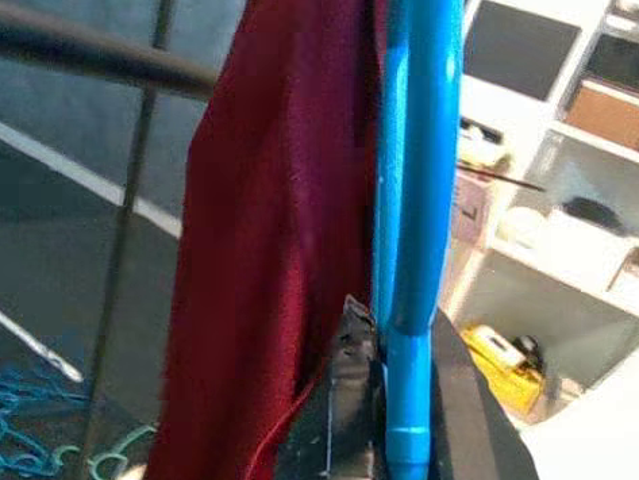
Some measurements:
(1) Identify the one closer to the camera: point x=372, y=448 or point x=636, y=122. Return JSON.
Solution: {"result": "point x=372, y=448"}
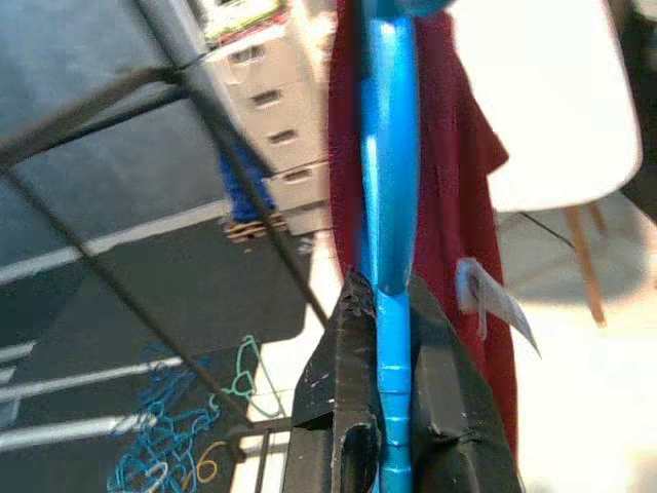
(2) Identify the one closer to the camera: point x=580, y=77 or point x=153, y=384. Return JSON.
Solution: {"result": "point x=580, y=77"}
